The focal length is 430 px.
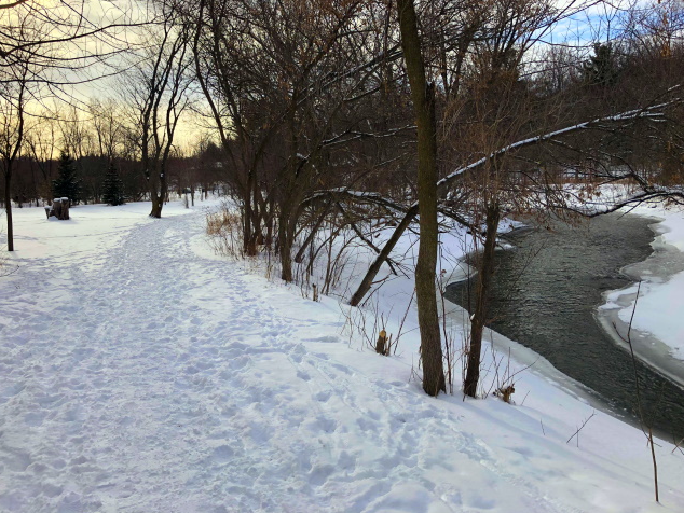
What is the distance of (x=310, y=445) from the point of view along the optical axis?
2754mm

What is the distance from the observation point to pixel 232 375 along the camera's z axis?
12.3 feet

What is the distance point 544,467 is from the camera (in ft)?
8.68

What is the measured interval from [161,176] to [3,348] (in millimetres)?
24330

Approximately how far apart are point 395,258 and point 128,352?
9.58 meters

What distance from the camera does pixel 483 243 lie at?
3.75 meters

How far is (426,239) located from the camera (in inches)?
132

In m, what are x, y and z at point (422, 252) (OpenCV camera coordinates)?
(0.64, -0.03, 3.40)

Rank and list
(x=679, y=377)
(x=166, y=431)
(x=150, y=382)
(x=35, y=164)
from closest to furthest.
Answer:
(x=166, y=431) → (x=150, y=382) → (x=679, y=377) → (x=35, y=164)

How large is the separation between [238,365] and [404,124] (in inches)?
227

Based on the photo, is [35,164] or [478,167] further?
[35,164]

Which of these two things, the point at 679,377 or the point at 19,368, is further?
the point at 679,377

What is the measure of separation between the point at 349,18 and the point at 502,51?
227cm

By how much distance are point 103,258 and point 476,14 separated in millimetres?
9122

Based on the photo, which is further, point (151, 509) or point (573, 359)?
point (573, 359)

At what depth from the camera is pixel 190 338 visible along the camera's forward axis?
4.65 meters

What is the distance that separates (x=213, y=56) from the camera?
32.1 feet

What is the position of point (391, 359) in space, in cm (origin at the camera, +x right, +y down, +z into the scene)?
(50, 105, 434)

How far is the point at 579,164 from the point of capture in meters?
6.34

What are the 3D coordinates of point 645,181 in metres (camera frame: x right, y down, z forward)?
(5.04, -1.24, 7.09)

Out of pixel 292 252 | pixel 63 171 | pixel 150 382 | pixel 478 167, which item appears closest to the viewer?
pixel 150 382

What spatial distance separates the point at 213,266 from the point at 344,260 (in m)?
3.96

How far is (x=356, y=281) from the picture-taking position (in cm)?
1055
